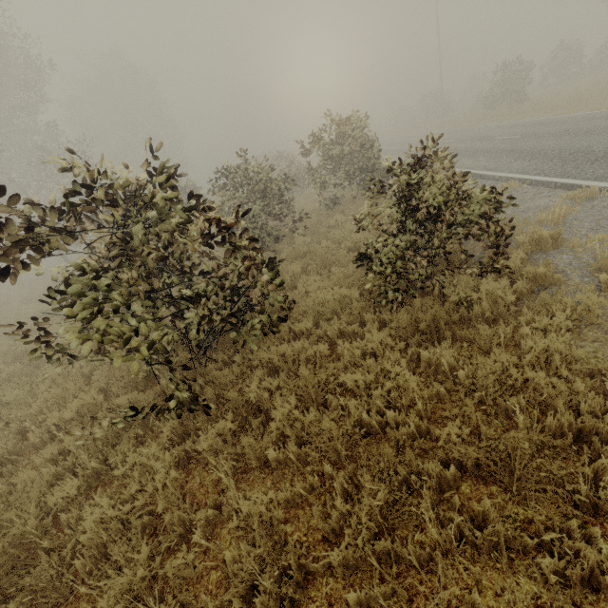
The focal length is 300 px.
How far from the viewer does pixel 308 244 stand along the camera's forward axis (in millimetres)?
10414

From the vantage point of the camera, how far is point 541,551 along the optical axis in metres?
2.22

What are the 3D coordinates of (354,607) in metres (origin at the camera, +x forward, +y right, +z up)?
(2.32, 0.39, -2.31)

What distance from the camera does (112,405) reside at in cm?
550

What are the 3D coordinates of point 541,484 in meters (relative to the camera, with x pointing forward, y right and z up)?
(2.44, 1.90, -1.45)

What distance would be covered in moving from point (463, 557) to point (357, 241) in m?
7.00

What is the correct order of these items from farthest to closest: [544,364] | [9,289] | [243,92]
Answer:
[243,92], [9,289], [544,364]

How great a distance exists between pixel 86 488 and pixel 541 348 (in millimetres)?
6109

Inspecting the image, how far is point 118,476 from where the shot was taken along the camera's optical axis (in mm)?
4043

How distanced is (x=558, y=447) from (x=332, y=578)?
2.41 metres

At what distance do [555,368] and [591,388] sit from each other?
0.43 meters

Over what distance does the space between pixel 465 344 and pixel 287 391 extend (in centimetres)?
269

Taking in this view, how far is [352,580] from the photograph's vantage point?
255 centimetres

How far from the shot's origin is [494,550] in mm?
2432

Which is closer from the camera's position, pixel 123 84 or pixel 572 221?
pixel 572 221

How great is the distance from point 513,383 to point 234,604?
3.46 metres

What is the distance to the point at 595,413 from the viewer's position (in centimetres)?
290

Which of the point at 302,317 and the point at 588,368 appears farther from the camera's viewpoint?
the point at 302,317

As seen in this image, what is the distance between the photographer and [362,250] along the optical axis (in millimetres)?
8047

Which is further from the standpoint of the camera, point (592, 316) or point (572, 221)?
point (572, 221)

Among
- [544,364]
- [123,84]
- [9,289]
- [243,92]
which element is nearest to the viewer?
[544,364]

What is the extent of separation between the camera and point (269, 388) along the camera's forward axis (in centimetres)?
441
